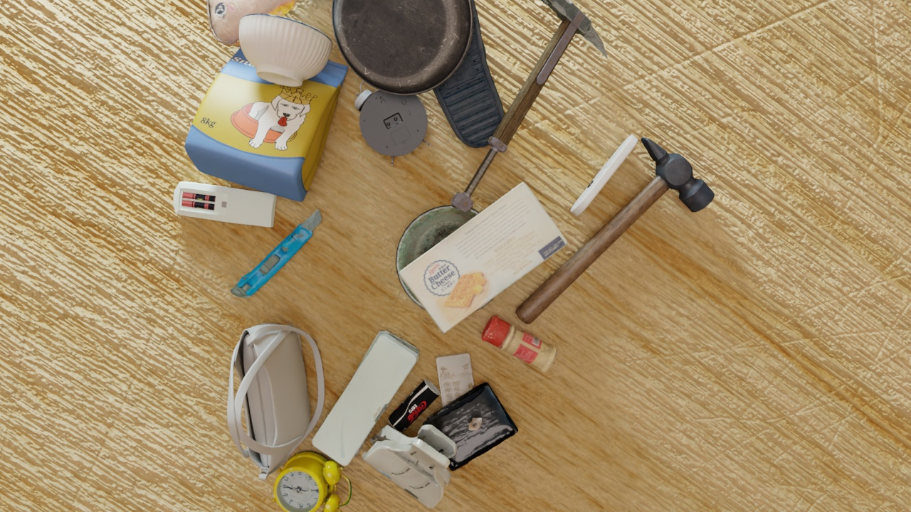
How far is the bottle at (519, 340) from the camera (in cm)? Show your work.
Edge pixels: (485, 325), (553, 361)
Real size ≈ 11.1 cm
Apparent size = √((553 - 485)² + (361 - 325)²) = 77 px
Focal length ≈ 650 px
Depth = focal length · real size / apparent size = 650 · 11.1 / 77 = 93.7 cm
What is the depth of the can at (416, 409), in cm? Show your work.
Edge pixels: (434, 384), (392, 427)
Real size ≈ 8.7 cm
Apparent size = √((434 - 392)² + (427 - 384)²) = 60 px
Depth = focal length · real size / apparent size = 650 · 8.7 / 60 = 94.2 cm
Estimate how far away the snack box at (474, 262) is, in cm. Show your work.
Edge pixels: (420, 304), (546, 211)
Real size ≈ 21.2 cm
Apparent size = √((546 - 420)² + (304 - 211)²) = 157 px
Depth = focal length · real size / apparent size = 650 · 21.2 / 157 = 87.8 cm
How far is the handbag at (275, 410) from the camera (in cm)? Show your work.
Edge pixels: (274, 323), (264, 479)
Real size ≈ 20.6 cm
Apparent size = √((274 - 264)² + (479 - 323)²) = 156 px
Depth = focal length · real size / apparent size = 650 · 20.6 / 156 = 85.8 cm
